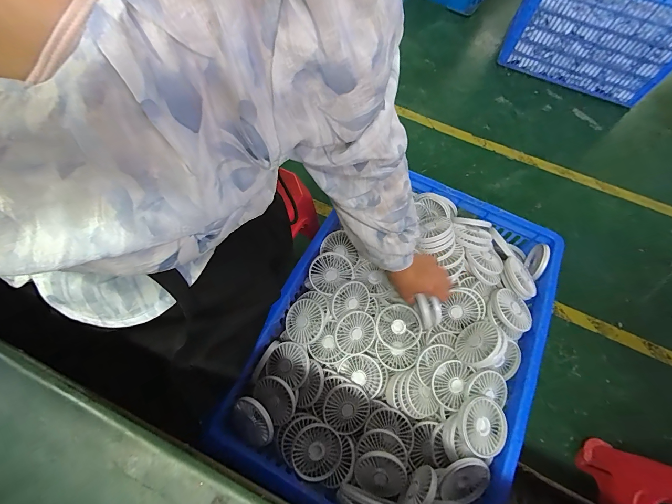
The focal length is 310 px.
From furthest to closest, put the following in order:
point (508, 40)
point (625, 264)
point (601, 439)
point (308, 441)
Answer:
point (508, 40)
point (625, 264)
point (601, 439)
point (308, 441)

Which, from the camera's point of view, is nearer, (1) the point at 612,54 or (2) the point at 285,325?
(2) the point at 285,325

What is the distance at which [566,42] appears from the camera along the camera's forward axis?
131.4 centimetres

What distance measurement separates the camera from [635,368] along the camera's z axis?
940 millimetres

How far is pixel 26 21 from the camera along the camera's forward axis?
0.130 m

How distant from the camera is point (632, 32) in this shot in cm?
121.5

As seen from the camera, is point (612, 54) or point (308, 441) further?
point (612, 54)

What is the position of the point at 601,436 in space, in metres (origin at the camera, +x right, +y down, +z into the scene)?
(0.715, 0.496, 0.841)

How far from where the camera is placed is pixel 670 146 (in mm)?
1371

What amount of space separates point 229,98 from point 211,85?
0.011 metres

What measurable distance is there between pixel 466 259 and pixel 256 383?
48.0 centimetres

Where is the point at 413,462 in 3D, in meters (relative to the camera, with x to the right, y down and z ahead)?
(0.135, 0.368, 0.546)

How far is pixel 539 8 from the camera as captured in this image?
4.194 feet

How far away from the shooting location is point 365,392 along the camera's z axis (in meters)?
0.579

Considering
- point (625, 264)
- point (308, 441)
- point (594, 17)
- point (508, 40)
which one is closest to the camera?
point (308, 441)

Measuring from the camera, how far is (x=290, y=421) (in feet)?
1.825

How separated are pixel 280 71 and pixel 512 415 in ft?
2.013

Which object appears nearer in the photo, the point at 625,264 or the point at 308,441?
the point at 308,441

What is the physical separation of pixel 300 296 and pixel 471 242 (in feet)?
1.214

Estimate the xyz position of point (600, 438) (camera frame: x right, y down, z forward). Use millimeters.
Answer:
(704, 496, 831)

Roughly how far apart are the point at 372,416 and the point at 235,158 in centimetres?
53.1

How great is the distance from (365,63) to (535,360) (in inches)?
23.51

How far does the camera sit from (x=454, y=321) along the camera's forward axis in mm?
614
